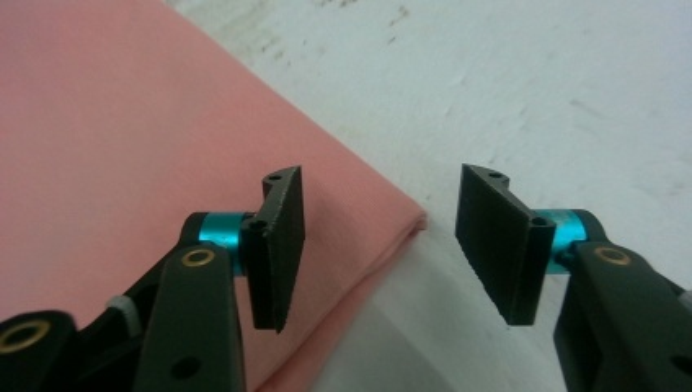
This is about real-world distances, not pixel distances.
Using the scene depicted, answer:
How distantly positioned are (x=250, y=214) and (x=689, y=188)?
0.136 meters

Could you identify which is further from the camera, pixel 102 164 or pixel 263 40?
pixel 263 40

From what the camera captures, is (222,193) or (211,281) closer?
(211,281)

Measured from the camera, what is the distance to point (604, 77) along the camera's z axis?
141 millimetres

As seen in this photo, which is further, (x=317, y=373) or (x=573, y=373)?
(x=317, y=373)

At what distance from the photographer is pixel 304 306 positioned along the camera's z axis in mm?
107

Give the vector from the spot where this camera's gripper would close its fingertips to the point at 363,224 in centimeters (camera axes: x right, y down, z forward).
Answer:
(-0.3, 0.4, 1.1)

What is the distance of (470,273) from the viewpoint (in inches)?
4.38

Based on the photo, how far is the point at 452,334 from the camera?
10.3 centimetres

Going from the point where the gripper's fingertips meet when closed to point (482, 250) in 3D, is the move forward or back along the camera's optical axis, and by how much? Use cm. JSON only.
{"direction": "back", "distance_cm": 2.6}

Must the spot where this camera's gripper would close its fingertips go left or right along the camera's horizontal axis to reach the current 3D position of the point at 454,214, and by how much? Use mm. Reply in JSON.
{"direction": "right", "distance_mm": 29}

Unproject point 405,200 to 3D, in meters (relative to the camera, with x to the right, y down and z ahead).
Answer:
(0.021, 0.002, 0.126)

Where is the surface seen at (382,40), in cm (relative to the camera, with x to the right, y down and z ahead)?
(1.8, -7.5, 17.2)

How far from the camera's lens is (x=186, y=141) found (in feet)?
0.486

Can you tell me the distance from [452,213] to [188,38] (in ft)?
0.538

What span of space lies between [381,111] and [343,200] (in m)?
0.046

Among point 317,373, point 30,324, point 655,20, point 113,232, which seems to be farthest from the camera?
point 655,20

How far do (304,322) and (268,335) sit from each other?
10 mm

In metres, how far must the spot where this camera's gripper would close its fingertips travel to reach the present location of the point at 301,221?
0.025

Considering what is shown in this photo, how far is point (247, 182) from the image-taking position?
0.420ft

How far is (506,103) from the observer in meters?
0.142

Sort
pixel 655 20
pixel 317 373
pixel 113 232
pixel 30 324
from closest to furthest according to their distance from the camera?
pixel 30 324 → pixel 317 373 → pixel 113 232 → pixel 655 20

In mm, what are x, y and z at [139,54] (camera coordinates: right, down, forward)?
(-110, -75, 188)

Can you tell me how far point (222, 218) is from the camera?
0.079 m

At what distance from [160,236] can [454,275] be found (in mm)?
97

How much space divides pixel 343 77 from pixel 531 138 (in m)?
0.084

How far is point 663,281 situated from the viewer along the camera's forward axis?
0.060 metres
